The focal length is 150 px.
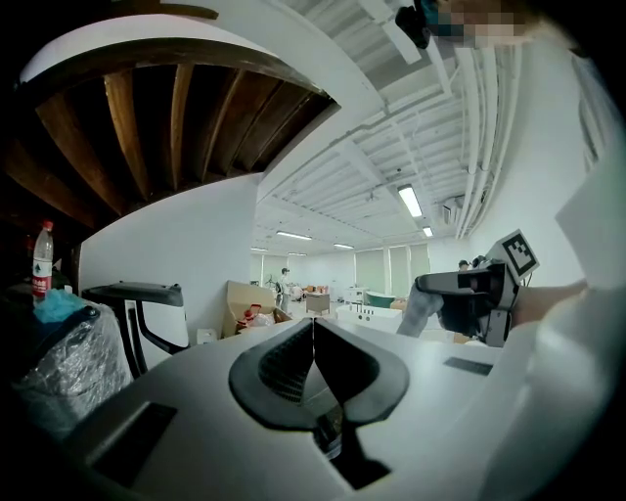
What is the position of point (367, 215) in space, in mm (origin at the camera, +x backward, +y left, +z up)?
(-3338, -1339, 788)

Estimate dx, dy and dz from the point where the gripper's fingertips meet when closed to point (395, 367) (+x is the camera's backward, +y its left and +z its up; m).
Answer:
(0.067, -0.025, 0.008)

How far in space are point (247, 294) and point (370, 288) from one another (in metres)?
5.017

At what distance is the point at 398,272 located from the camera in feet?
16.834

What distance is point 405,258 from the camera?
5.011 meters

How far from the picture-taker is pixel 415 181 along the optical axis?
1.894 metres

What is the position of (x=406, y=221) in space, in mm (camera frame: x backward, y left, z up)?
(-3475, -2516, 721)

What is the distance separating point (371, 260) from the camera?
5528 mm

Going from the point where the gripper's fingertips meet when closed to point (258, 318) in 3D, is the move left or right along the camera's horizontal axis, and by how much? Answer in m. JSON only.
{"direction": "left", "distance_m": 0.397}

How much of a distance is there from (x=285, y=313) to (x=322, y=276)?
458.5 centimetres

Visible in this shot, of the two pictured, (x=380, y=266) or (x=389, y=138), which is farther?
(x=380, y=266)

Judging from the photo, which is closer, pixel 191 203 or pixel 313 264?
pixel 191 203

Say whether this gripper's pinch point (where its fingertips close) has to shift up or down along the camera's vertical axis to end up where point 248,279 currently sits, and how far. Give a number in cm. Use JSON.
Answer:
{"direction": "down", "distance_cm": 30.1}

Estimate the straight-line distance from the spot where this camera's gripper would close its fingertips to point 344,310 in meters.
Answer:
3.931

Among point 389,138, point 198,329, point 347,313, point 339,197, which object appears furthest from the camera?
point 347,313

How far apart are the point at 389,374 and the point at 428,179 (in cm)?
273.1

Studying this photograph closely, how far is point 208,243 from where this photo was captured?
1324 mm

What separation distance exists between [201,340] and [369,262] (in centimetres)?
563.9

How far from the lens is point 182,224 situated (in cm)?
113.0

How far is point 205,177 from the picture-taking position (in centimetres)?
123.4

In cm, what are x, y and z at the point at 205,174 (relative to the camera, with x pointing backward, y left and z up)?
(-122.5, 105.9, 75.4)

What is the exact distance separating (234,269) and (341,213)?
260.0 cm

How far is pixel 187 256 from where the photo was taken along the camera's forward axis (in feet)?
3.815

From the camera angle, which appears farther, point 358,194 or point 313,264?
point 313,264

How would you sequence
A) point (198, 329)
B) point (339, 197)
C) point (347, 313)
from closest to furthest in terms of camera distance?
point (198, 329)
point (339, 197)
point (347, 313)

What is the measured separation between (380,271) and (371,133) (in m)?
4.977

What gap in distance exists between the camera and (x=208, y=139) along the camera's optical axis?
0.740m
